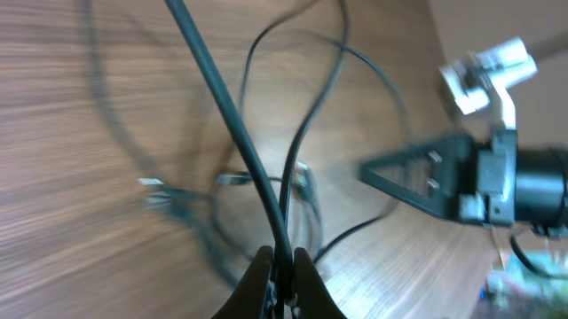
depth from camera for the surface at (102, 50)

8.6in

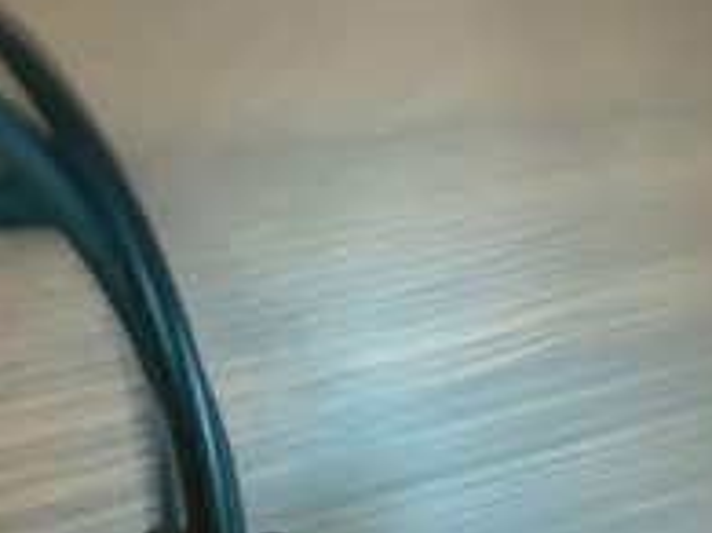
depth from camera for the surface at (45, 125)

8.3in

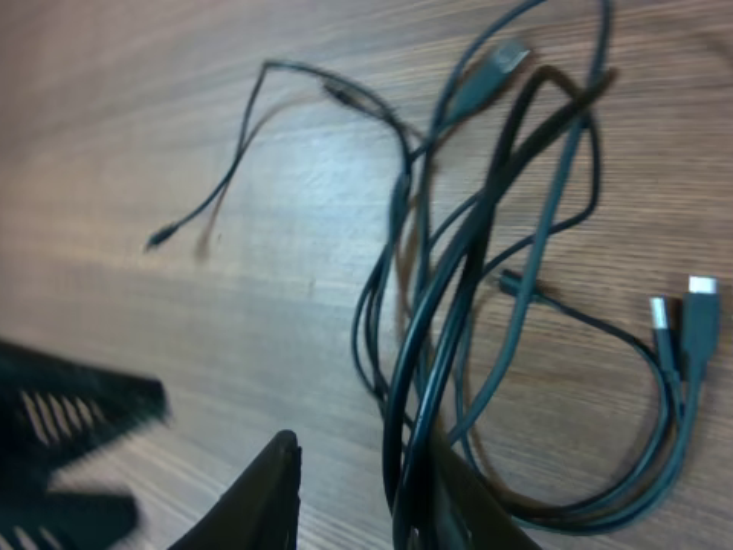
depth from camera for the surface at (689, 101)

8.2in

